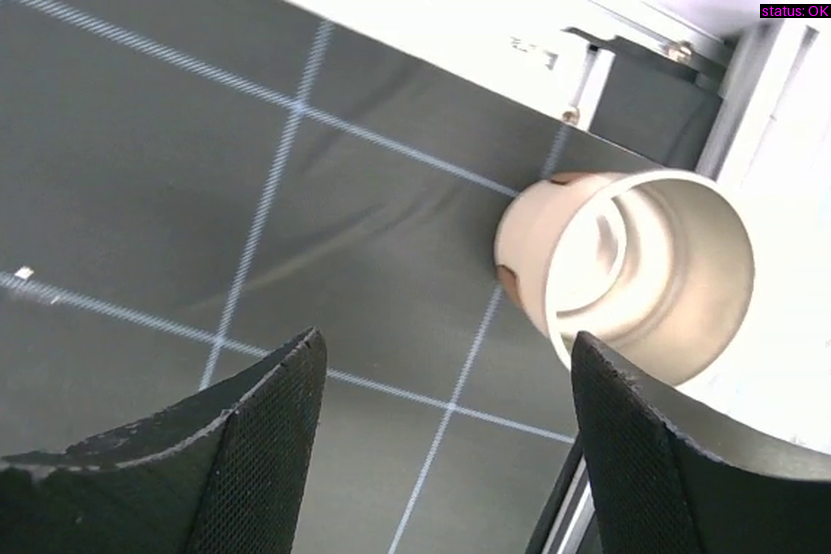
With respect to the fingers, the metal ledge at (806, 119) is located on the right.
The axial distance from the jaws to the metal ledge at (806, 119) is 0.156 m.
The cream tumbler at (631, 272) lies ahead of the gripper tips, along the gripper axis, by 0.089 m.
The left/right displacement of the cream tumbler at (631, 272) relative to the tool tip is 0.082 m to the right.
